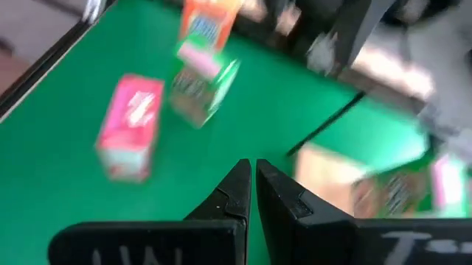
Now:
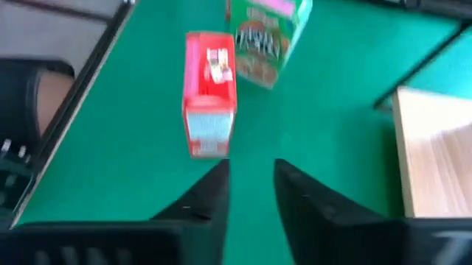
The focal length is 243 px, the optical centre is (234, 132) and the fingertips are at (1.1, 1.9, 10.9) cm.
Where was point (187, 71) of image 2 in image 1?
[112, 110]
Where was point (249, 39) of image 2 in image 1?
[184, 86]
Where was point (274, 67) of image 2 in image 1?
[203, 112]
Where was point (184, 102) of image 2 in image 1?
[100, 137]
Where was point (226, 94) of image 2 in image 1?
[140, 136]
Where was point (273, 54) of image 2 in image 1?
[201, 102]
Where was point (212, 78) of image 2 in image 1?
[132, 120]
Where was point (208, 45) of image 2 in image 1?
[138, 89]
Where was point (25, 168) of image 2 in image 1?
out of view
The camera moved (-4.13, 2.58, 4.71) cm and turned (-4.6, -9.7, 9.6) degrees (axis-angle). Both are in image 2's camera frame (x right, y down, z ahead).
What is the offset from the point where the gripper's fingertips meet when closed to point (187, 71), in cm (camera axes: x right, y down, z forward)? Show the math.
In image 1: (112, 110)
Lens distortion: small
Corrected for the turn = (112, 110) rotated by (4.6, 9.7, -9.6) degrees = (156, 109)
Shift in y = 109 − 71 = 38 px
Pixels from centre = 109 − 132 = -23 px
Depth = (focal length × move down − pixels from centre × move ahead) / shift = (243 × 2.58 − (-23) × 4.71) / 38 = (626.94 − (-108.33)) / 38 = 735.27 / 38 = 19.3 cm
Right of the camera = (x − centre x) × depth / focal length = (187 − 234) × 19.3 / 243 = -3.7 cm
Down from the camera = (y − centre y) × depth / focal length = (71 − 132) × 19.3 / 243 = -4.8 cm
From the fingertips = (right, down, depth) − fingertips = (-3.7, -4.8, 19.3) − (1.1, 1.9, 10.9) = (-4.8, -6.7, 8.4) cm
Between the fingers? no
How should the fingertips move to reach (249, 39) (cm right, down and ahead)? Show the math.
In image 1: (184, 86)
Lens distortion: small
Corrected for the turn = (184, 86) rotated by (4.6, 9.7, -9.6) degrees = (217, 72)
Shift in y = 72 − 39 = 33 px
Pixels from centre = 72 − 132 = -60 px
Depth = (focal length × move down − pixels from centre × move ahead) / shift = (243 × 2.58 − (-60) × 4.71) / 33 = (626.94 − (-282.6)) / 33 = 909.54 / 33 = 27.6 cm
Right of the camera = (x − centre x) × depth / focal length = (249 − 234) × 27.6 / 243 = 1.7 cm
Down from the camera = (y − centre y) × depth / focal length = (39 − 132) × 27.6 / 243 = -10.6 cm
From the fingertips = (right, down, depth) − fingertips = (1.7, -10.6, 27.6) − (1.1, 1.9, 10.9) = (0.6, -12.5, 16.7) cm
Between the fingers? no
